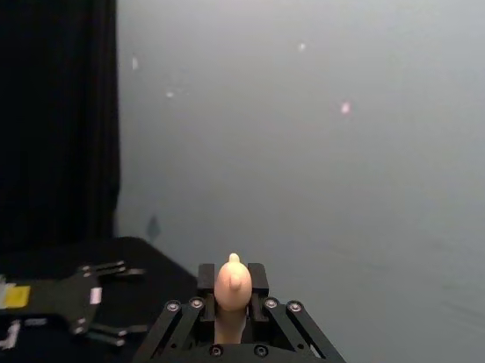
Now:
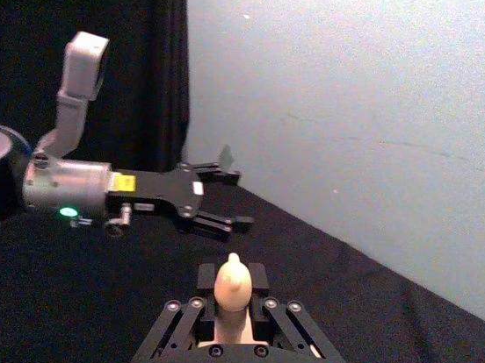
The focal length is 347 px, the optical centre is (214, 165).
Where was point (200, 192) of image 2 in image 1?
[97, 300]
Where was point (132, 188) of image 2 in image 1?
[23, 303]
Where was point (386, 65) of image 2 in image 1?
[285, 159]
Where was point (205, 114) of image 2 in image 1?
[134, 181]
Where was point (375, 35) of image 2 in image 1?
[275, 131]
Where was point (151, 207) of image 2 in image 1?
[44, 321]
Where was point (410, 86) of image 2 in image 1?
[304, 181]
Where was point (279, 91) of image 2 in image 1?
[199, 169]
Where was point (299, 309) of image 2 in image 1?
on the gripper
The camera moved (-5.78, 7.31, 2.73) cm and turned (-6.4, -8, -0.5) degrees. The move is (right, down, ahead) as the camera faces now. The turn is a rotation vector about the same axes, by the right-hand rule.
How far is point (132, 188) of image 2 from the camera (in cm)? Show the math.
In image 1: (23, 303)
Lens distortion: small
Without the rotation = (23, 303) rotated by (6.4, 8, 0.5) degrees = (86, 252)
Disparity in y = 252 - 188 = 64 px
Pixels from centre = 252 - 165 = 87 px
Depth = (focal length · move down - pixels from centre · move ahead) / disparity = (347 · 7.31 - 87 · 2.73) / 64 = (2536.57 - 237.51) / 64 = 2299.06 / 64 = 35.9 cm
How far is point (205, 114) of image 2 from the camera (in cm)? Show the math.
In image 1: (134, 181)
Lens distortion: small
Without the rotation = (134, 181) rotated by (6.4, 8, 0.5) degrees = (184, 142)
Disparity in y = 142 - 114 = 28 px
Pixels from centre = 142 - 165 = -23 px
Depth = (focal length · move down - pixels from centre · move ahead) / disparity = (347 · 7.31 - (-23) · 2.73) / 28 = (2536.57 - (-62.79)) / 28 = 2599.36 / 28 = 92.8 cm
